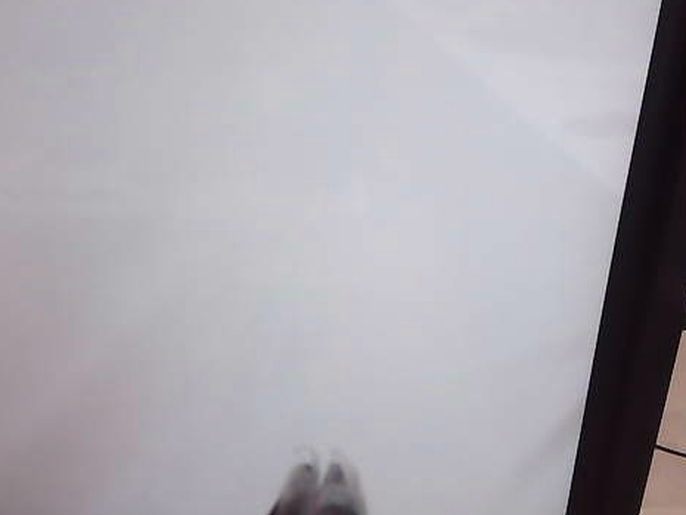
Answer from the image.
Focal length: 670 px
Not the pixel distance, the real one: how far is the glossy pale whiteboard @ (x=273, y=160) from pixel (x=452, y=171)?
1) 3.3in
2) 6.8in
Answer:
1
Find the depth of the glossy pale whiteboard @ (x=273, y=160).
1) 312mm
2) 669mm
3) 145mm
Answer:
1
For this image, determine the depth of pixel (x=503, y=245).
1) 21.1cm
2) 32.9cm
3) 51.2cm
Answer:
2
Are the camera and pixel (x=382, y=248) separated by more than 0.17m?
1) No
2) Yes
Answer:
2
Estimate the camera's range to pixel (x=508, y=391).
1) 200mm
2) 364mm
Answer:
2
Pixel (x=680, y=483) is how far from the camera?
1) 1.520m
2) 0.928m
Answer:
1
